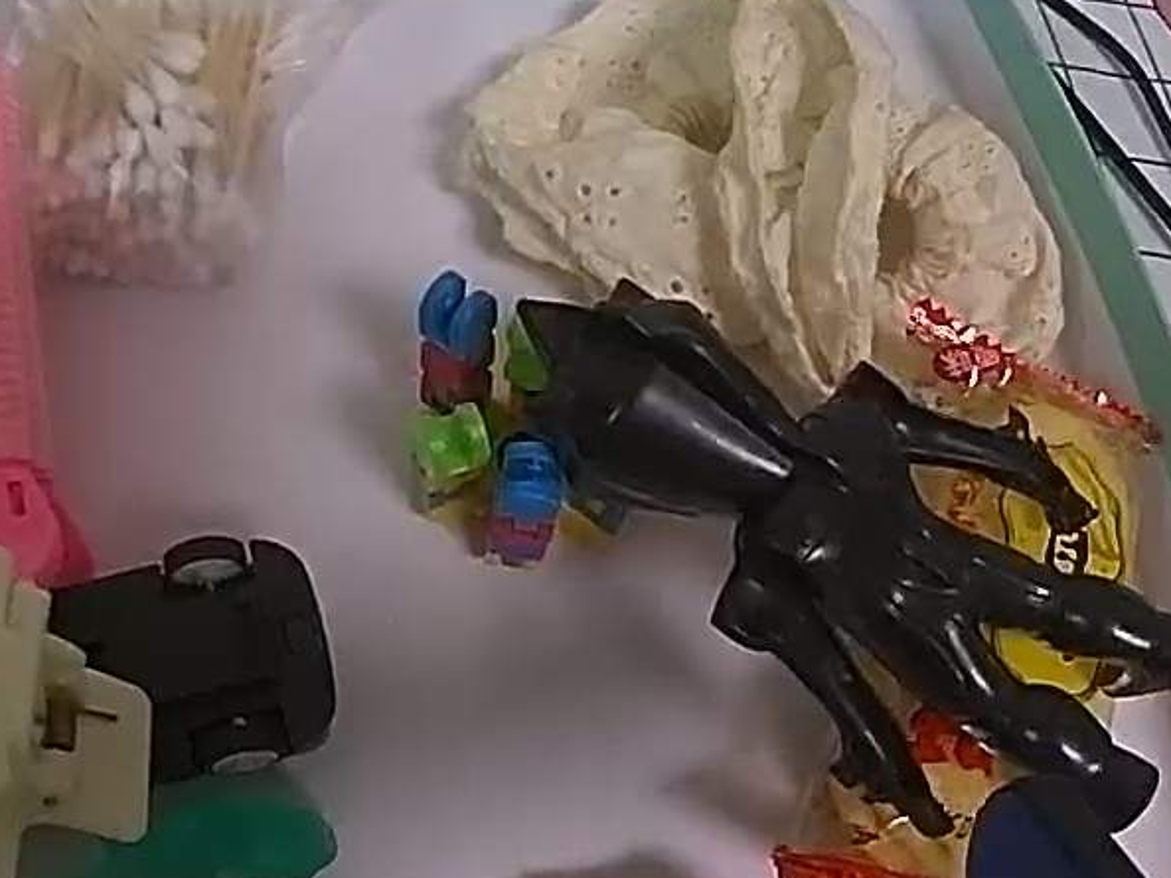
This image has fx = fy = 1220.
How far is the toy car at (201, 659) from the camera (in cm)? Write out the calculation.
Physical span ≈ 3.4 cm
Endpoints: (161, 556), (244, 766)
Span in pixels = √((244 - 161)² + (766 - 556)²) = 226 px
Distance = focal length × physical span / span in pixels = 1220 × 3.4 / 226 = 18.4 cm
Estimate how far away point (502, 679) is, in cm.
19.7
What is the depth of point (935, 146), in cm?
21.8
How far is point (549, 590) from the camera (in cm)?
20.4
